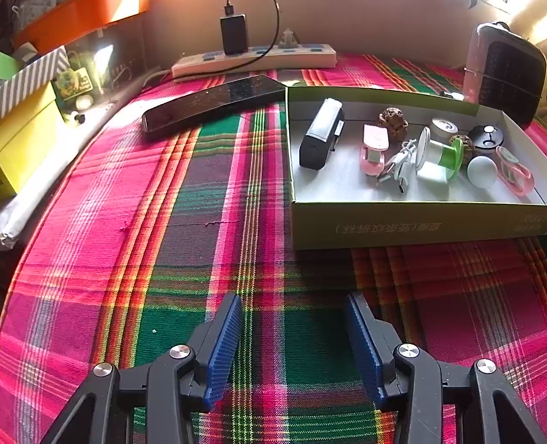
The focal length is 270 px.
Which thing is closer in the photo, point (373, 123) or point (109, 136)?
point (373, 123)

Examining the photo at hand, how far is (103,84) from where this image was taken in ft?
1.183

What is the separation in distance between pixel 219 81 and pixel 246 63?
5.0cm

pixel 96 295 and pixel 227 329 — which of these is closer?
pixel 227 329

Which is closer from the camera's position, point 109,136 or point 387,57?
point 109,136

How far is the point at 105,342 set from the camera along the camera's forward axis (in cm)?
11.4

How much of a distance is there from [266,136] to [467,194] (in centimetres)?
16.9

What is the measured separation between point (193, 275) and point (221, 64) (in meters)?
0.340

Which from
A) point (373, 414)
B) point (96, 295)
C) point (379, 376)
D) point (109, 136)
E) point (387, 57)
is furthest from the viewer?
point (387, 57)

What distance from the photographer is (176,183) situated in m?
0.192

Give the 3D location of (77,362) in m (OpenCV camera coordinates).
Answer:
(-0.111, 0.076, 0.105)

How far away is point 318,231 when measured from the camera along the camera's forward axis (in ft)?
0.418

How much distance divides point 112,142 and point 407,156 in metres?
0.286

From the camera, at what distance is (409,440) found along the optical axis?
40 mm

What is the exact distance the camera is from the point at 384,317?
11.6 cm

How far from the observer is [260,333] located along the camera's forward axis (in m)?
0.116

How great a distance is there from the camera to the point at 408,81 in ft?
1.080

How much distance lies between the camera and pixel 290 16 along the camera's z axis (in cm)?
41.4

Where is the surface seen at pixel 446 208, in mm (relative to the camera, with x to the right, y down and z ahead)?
(84, -7, 112)

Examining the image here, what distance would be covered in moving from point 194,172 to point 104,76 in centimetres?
35.8

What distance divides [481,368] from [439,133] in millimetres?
202

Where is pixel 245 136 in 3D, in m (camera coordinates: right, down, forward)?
(-0.024, -0.074, 0.225)

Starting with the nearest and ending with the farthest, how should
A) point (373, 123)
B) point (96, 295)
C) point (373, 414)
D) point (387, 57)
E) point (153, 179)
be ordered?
point (373, 414) → point (96, 295) → point (153, 179) → point (373, 123) → point (387, 57)
